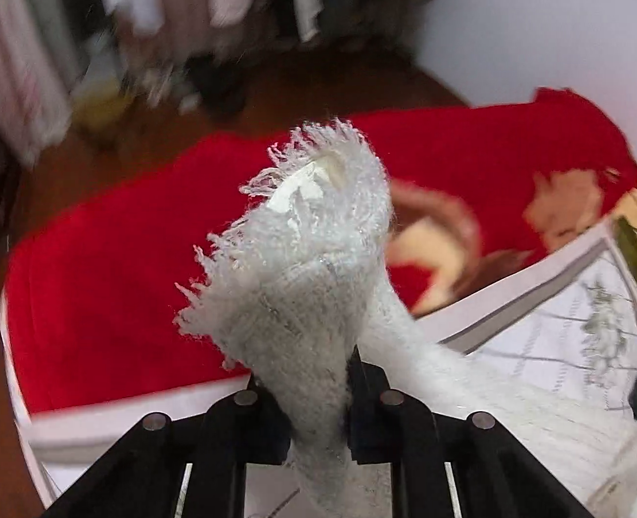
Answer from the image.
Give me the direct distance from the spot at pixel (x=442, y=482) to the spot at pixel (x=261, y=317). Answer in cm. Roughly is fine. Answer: Approximately 7 cm.
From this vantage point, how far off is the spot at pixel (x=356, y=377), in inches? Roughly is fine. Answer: Approximately 4 in.
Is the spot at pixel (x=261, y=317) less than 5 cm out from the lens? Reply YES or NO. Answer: NO.
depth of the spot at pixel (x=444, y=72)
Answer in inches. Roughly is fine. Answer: Approximately 44 in.
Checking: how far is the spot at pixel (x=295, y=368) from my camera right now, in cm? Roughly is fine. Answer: Approximately 9 cm.
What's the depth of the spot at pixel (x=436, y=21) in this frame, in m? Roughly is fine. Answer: Approximately 1.00 m.
